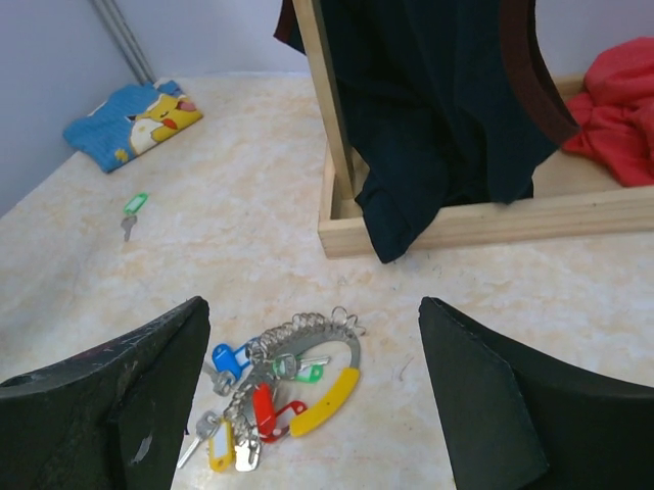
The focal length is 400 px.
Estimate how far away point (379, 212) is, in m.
0.420
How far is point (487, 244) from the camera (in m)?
0.433
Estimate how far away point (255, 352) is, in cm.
41.3
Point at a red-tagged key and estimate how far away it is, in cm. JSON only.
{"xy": [262, 397], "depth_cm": 36.3}
